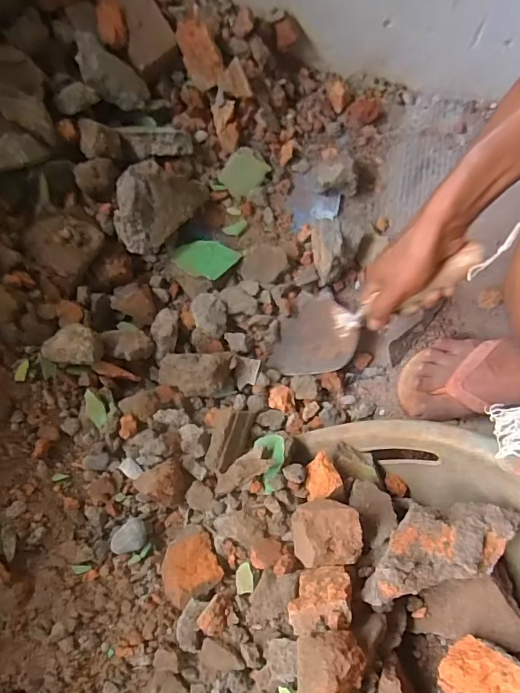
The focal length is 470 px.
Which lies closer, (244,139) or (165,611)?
(165,611)

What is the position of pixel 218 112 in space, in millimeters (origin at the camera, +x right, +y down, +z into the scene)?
(-48, -273, 672)

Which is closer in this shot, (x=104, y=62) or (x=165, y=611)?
(x=165, y=611)

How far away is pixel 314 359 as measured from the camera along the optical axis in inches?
22.89

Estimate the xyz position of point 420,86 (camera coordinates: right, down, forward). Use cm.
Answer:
(23.0, -34.2, 74.7)

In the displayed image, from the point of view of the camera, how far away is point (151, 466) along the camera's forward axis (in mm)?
510

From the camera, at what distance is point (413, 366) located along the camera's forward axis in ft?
1.86

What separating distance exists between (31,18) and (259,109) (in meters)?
0.27

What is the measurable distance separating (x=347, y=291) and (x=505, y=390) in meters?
0.23

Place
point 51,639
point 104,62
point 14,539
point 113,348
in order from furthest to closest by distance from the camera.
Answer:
point 104,62 > point 113,348 > point 14,539 > point 51,639

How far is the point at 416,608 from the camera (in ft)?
1.39

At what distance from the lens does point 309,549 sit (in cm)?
40.6

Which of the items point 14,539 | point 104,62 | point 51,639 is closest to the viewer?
point 51,639

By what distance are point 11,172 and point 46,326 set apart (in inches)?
6.57

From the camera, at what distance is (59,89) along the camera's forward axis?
24.51 inches

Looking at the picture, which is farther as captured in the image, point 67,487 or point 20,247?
point 20,247

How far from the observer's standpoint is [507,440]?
0.28 metres

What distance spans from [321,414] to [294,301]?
0.15m

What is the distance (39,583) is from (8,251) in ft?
1.18

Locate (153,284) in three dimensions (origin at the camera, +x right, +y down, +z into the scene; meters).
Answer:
(-0.130, -0.062, 0.627)

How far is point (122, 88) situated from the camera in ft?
2.12

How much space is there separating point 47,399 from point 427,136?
617mm

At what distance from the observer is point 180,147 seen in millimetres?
646
